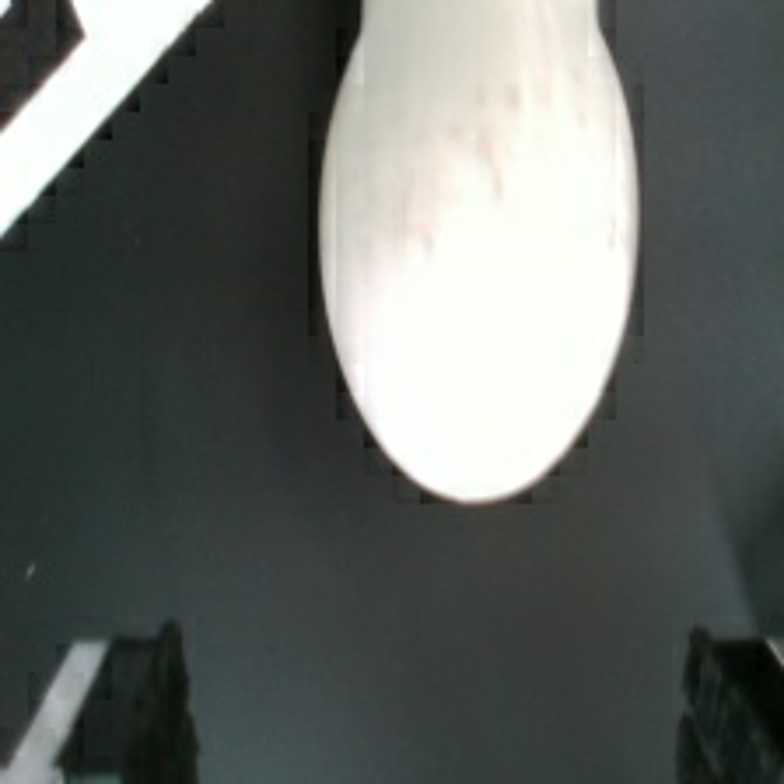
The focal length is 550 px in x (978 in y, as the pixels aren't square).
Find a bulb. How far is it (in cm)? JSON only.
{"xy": [481, 176], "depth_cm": 8.2}
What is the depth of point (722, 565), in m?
0.155
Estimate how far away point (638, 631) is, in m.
0.155
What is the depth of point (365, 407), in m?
0.102
